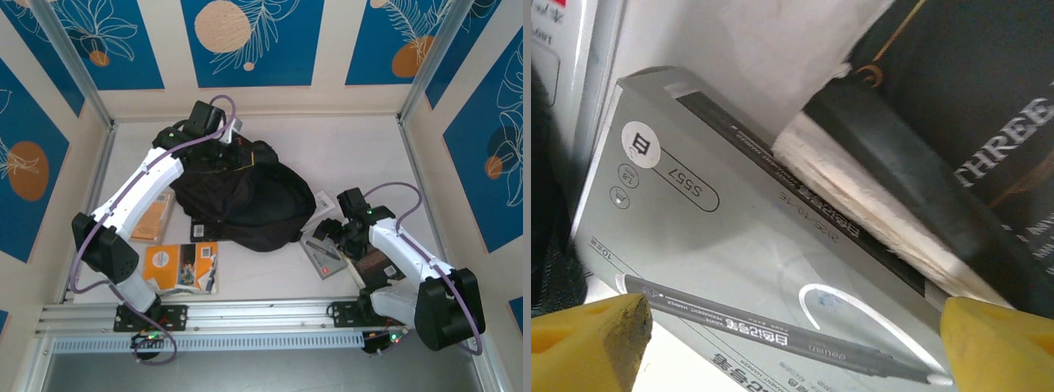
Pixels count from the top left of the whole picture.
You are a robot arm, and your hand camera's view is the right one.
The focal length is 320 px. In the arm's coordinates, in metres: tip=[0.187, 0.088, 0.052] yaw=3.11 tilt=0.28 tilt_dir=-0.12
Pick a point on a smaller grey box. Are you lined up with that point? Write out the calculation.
Smaller grey box: pixel (736, 237)
Where the gripper would land: (800, 296)
Error right in the picture ≈ -0.021 m
Error up in the picture ≈ 0.018 m
Picture right, in the arm's axes = (cos(yaw), sin(yaw)) = (cos(3.11), sin(3.11)) = (-1.000, 0.032)
Picture up, in the arm's axes = (-sin(yaw), cos(yaw)) = (-0.032, -1.000)
Move = error right × picture right + error up × picture up = -0.021 × (-1.000, 0.032) + 0.018 × (-0.032, -1.000) = (0.020, -0.019) m
New position = tip + move = (0.187, 0.088) + (0.020, -0.019) = (0.207, 0.069) m
Length of the move = √(0.020² + (-0.019)²) = 0.028 m
Lined up (within 0.02 m)? 0.028 ≥ 0.02, so no
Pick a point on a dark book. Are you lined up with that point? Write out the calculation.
Dark book: pixel (956, 122)
Where the gripper would land: (800, 296)
Error right in the picture ≈ 0.036 m
Error up in the picture ≈ 0.053 m
Picture right, in the arm's axes = (cos(yaw), sin(yaw)) = (cos(3.11), sin(3.11)) = (-1.000, 0.032)
Picture up, in the arm's axes = (-sin(yaw), cos(yaw)) = (-0.032, -1.000)
Move = error right × picture right + error up × picture up = 0.036 × (-1.000, 0.032) + 0.053 × (-0.032, -1.000) = (-0.038, -0.052) m
New position = tip + move = (0.187, 0.088) + (-0.038, -0.052) = (0.149, 0.036) m
Length of the move = √((-0.038)² + (-0.052)²) = 0.064 m
Lined up (within 0.02 m)? 0.064 ≥ 0.02, so no
